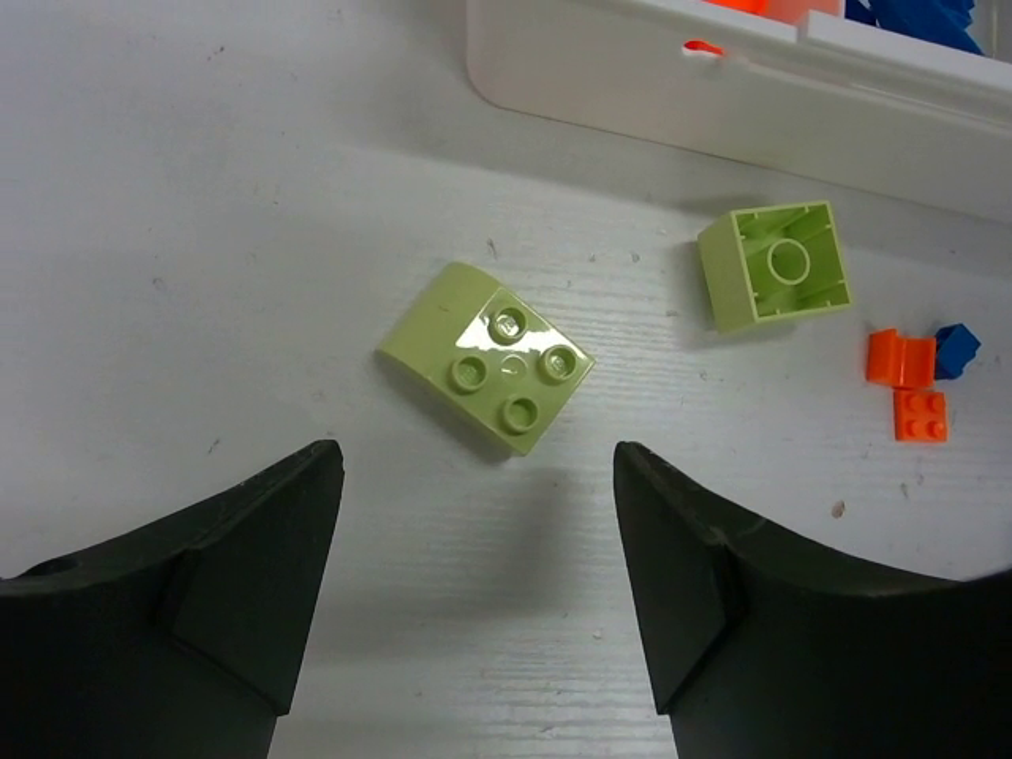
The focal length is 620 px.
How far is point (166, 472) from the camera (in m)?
0.155
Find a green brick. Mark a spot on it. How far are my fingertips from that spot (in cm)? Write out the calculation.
Where the fingertips would meet: pixel (485, 455), depth ≈ 14.9 cm
Green brick: pixel (472, 340), depth ≈ 15.3 cm
Ahead = object depth − fingertip depth = 15.3 − 14.9 = 0.4 cm
Right of the fingertips ≈ -0.3 cm
Down from the fingertips ≈ -2.8 cm
Distance = √(ahead² + right² + down²) = √(0.4² + (-0.3)² + (-2.8)²) = 2.8 cm
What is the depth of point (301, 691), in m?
0.155
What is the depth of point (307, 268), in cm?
16.7
